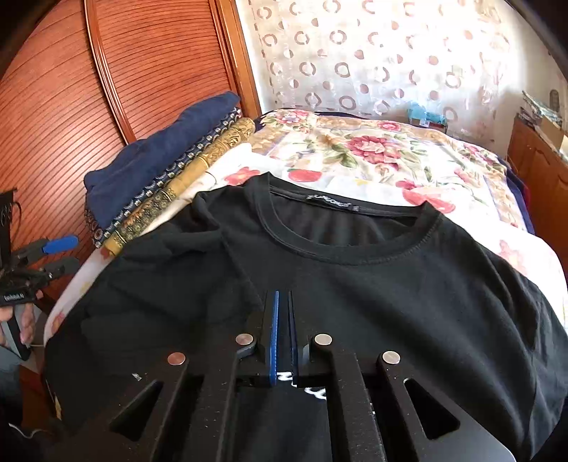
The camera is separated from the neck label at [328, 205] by twenty centimetres.
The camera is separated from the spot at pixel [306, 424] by nine centimetres.
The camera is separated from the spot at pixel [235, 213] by twenty-one centimetres.
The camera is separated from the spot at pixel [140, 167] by twenty centimetres.
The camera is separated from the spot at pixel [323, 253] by sixteen centimetres.
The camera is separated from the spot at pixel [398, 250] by fifteen centimetres.
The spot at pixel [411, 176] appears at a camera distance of sixty-three centimetres.
